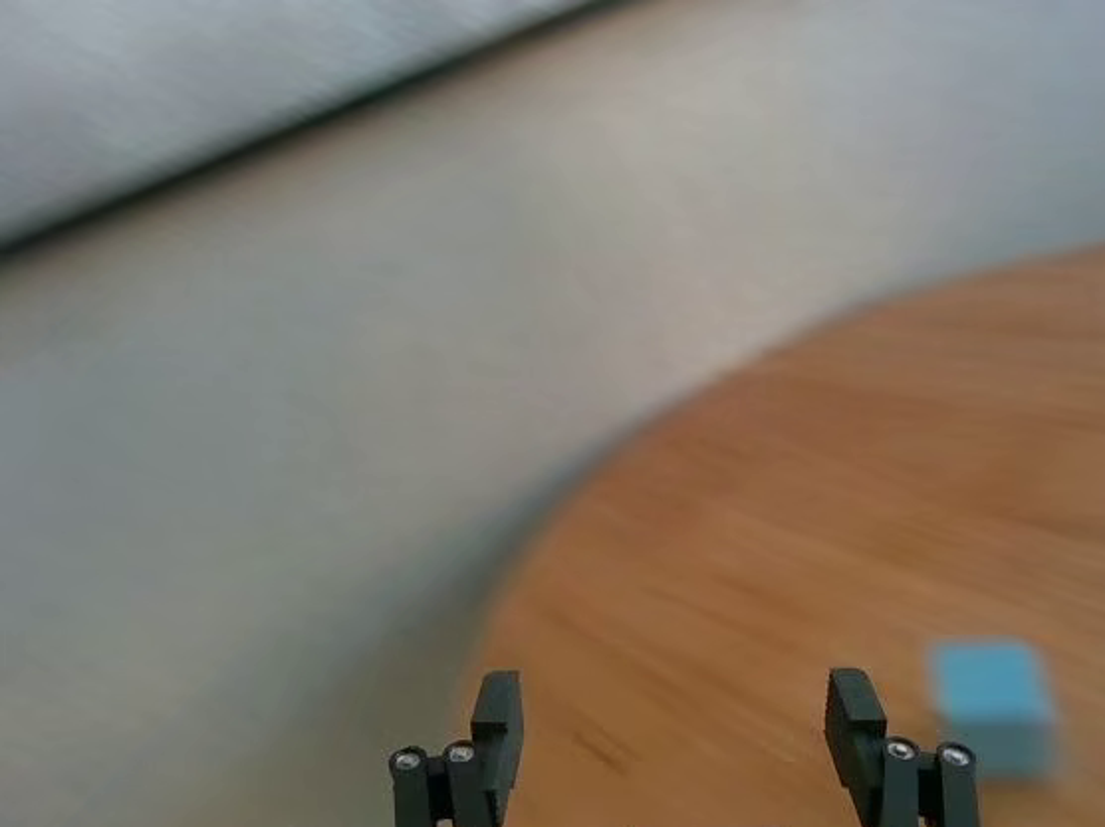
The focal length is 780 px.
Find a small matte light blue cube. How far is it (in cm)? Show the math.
Location: (994, 703)
Endpoints: (991, 643), (999, 776)
Apparent size = √((999 − 991)² + (776 − 643)²) = 133 px
Physical size ≈ 4.1 cm
Depth = focal length × physical size / apparent size = 780 × 4.1 / 133 = 24.0 cm
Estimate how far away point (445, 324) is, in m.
0.471
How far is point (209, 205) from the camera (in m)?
0.398
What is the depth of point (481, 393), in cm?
49.6
